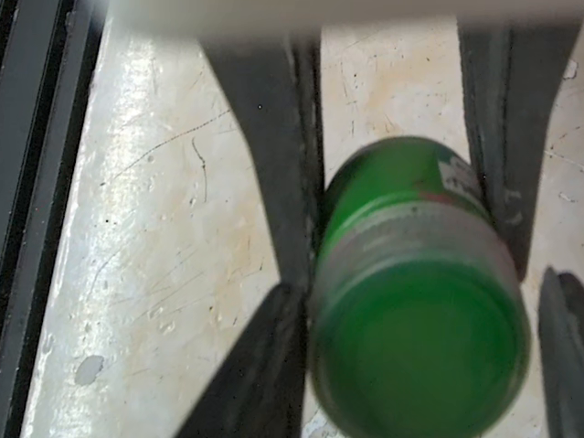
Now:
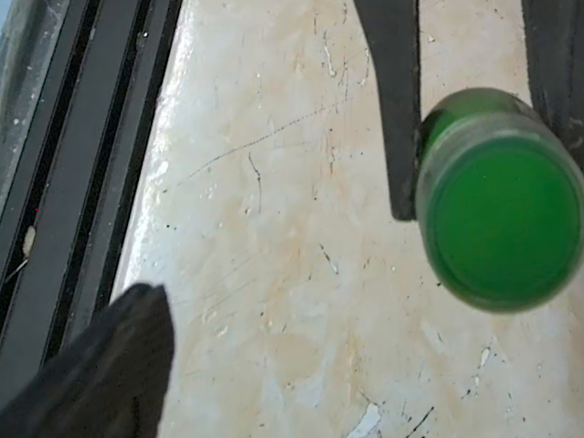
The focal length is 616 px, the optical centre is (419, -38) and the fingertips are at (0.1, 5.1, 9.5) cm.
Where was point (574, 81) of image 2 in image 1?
[509, 147]
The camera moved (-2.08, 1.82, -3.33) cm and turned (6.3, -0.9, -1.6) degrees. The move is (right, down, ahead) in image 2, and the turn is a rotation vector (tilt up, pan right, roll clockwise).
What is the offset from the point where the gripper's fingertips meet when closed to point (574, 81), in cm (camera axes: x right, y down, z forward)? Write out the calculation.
Match in image 1: (509, 147)
Lens distortion: small
Without the rotation = (509, 147) rotated by (-6.3, 0.9, 1.6) degrees = (516, 227)
Shift in y = 227 - 81 = 146 px
Pixels from centre = 227 - (-38) = 265 px
Depth = (focal length × move down - pixels from centre × move ahead) / shift = (616 × 1.82 - 265 × (-3.33)) / 146 = (1121.12 - (-882.45)) / 146 = 2003.57 / 146 = 13.7 cm
Right of the camera ≈ 3.4 cm
Down from the camera ≈ 2.5 cm
From the fingertips = (right, down, depth) - fingertips = (3.4, 2.5, 13.7) - (0.1, 5.1, 9.5) = (3.3, -2.6, 4.2) cm
Would the fingertips close on that exact spot? no
